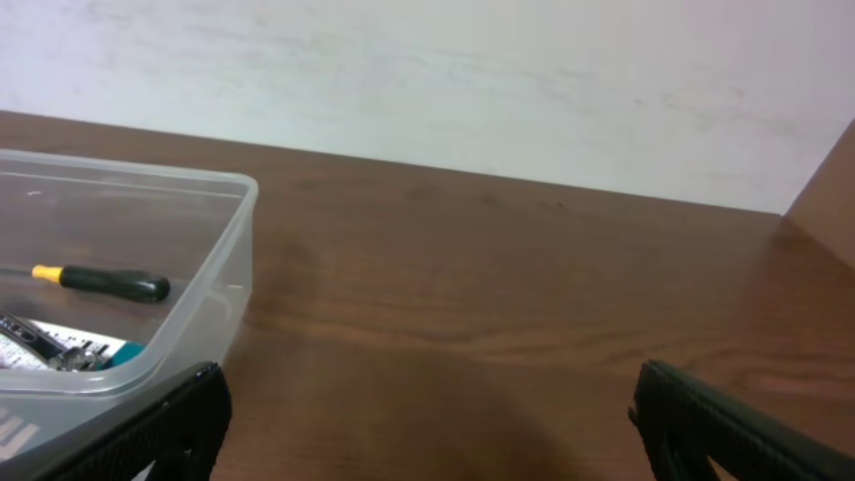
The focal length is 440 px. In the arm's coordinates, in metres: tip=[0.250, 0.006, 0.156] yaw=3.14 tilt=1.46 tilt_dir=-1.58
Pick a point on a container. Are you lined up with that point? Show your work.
Container: at (104, 214)
Where the gripper would land, going straight down: below the picture
Error right in the picture ≈ -0.231 m
Error up in the picture ≈ 0.220 m
Picture right, in the arm's axes = (cos(yaw), sin(yaw)) = (cos(3.14), sin(3.14)) = (-1.000, 0.002)
Picture up, in the arm's axes = (-sin(yaw), cos(yaw)) = (-0.002, -1.000)
Move = error right × picture right + error up × picture up = -0.231 × (-1.000, 0.002) + 0.220 × (-0.002, -1.000) = (0.231, -0.220) m
Target = tip + move = (0.250, 0.006) + (0.231, -0.220) = (0.481, -0.214) m
Distance to move = √(0.231² + (-0.220)²) = 0.319 m
Lined up (within 0.02 m)? 0.319 ≥ 0.02, so no
